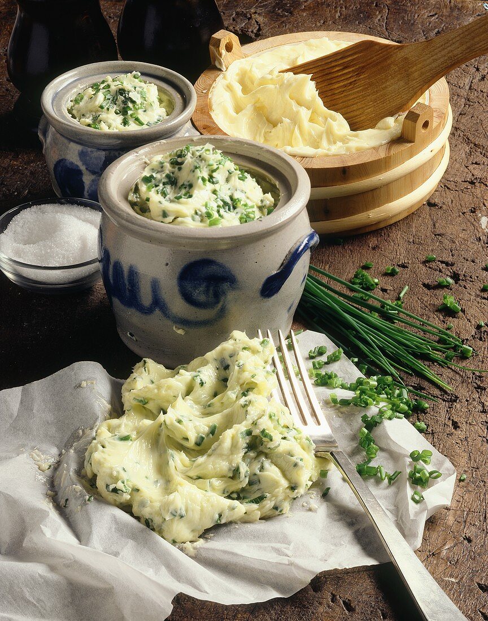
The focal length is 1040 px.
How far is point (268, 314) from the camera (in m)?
0.544
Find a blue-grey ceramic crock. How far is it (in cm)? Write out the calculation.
Location: (203, 262)
Opposite edges: (111, 300), (307, 214)
Span in pixels = sqrt((307 - 111)**2 + (300 - 214)**2) = 214 px
Real span ~ 10.9 cm
Depth = focal length * real span / span in pixels = 1040 * 10.9 / 214 = 53.0 cm
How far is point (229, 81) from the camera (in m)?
0.700
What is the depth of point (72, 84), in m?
0.634
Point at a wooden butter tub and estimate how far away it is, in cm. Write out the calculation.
Location: (359, 172)
Opposite edges: (206, 69), (432, 192)
Span in pixels = sqrt((432 - 206)**2 + (192 - 69)**2) = 257 px
Real span ~ 15.9 cm
Depth = focal length * real span / span in pixels = 1040 * 15.9 / 257 = 64.3 cm
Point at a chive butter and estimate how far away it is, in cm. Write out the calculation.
Location: (199, 190)
Opposite edges: (134, 185), (274, 199)
Span in pixels = sqrt((274 - 134)**2 + (199 - 185)**2) = 141 px
Real span ~ 7.2 cm
Depth = focal length * real span / span in pixels = 1040 * 7.2 / 141 = 53.1 cm
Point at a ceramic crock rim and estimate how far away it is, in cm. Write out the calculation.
Location: (203, 234)
Opposite edges: (100, 202), (309, 192)
Span in pixels = sqrt((309 - 100)**2 + (202 - 192)**2) = 209 px
Real span ~ 10.3 cm
Depth = focal length * real span / span in pixels = 1040 * 10.3 / 209 = 51.3 cm
